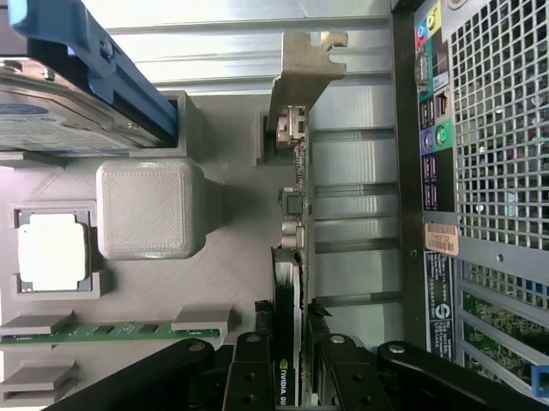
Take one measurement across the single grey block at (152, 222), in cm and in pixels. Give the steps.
True span ≈ 2.9 cm
Edges: (151, 156), (154, 258)
Apparent span = sqrt((154 - 151)^2 + (258 - 156)^2) = 102 px
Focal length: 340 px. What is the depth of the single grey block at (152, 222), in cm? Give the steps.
Distance = focal length * true span / apparent span = 340 * 2.9 / 102 = 9.7 cm
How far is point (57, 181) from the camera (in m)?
0.229
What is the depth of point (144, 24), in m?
0.238
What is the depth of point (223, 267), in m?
0.238
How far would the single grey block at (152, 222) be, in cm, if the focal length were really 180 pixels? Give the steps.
Distance = focal length * true span / apparent span = 180 * 2.9 / 102 = 5.1 cm
